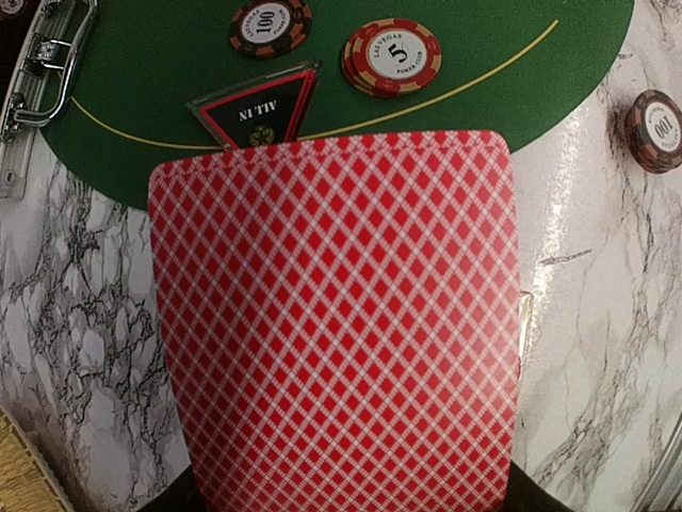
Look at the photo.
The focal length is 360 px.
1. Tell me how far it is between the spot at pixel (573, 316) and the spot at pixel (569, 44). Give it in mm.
Approximately 139 mm.
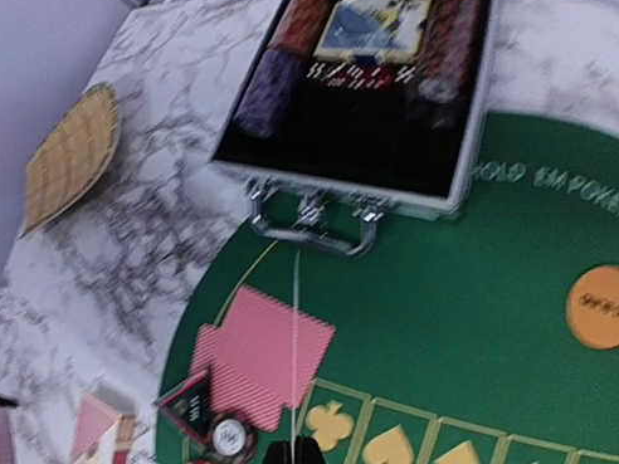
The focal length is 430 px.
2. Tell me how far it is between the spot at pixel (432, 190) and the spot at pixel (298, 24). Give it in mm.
Approximately 200 mm.
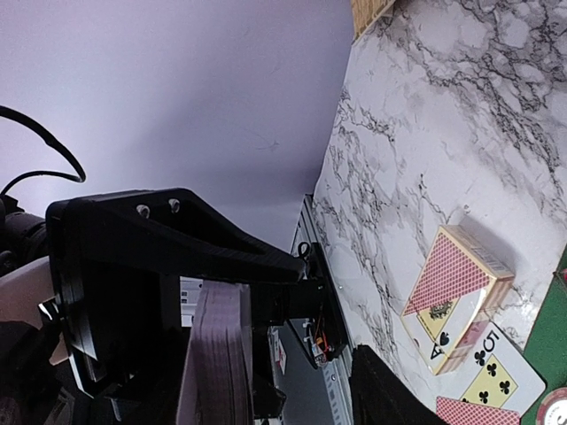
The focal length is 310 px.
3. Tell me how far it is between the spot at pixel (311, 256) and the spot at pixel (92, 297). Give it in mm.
Approximately 446 mm.
